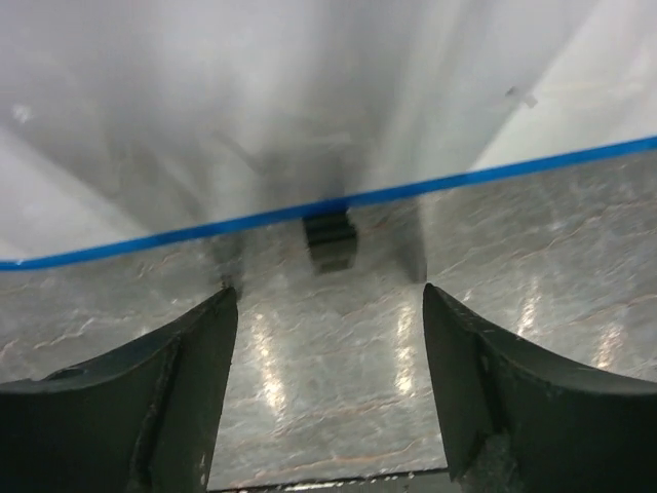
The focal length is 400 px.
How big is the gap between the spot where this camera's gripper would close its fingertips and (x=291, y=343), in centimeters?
3.1

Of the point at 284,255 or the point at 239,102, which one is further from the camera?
the point at 284,255

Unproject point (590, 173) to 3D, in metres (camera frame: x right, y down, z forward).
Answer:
(0.087, -0.025, 0.135)

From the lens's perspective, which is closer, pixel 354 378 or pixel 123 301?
pixel 123 301

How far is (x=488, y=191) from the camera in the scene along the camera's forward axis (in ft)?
0.45

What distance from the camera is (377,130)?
123mm

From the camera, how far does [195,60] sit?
11.0cm

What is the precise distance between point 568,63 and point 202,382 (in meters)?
0.14

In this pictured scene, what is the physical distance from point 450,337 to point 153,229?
102mm

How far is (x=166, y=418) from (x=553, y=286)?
147mm

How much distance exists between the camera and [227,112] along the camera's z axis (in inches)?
4.62

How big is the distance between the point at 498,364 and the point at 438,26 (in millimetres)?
89

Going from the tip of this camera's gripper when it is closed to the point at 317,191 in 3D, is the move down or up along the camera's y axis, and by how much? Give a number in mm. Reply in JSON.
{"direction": "up", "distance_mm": 38}

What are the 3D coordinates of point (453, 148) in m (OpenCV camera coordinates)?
(0.038, -0.032, 0.128)

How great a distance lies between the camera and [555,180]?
136 millimetres

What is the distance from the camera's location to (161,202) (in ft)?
0.43

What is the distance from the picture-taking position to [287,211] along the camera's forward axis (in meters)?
0.14

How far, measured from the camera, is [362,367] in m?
0.18

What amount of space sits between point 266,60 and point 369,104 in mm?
32

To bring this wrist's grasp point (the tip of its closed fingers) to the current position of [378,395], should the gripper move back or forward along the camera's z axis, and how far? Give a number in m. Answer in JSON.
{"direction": "forward", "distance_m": 0.039}

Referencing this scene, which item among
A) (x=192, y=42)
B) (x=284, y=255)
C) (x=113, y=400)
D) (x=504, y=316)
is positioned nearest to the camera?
(x=113, y=400)

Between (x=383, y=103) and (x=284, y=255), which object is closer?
(x=383, y=103)

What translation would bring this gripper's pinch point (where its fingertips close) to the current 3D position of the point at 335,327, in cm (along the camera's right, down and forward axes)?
(0.2, 1.3, 1.5)

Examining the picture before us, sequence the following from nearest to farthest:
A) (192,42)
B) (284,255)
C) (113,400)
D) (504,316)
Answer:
1. (113,400)
2. (192,42)
3. (284,255)
4. (504,316)

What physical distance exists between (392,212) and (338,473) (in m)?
0.16

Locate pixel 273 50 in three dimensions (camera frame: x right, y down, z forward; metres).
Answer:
(-0.017, -0.054, 0.110)

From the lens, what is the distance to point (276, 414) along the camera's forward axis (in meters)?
0.19
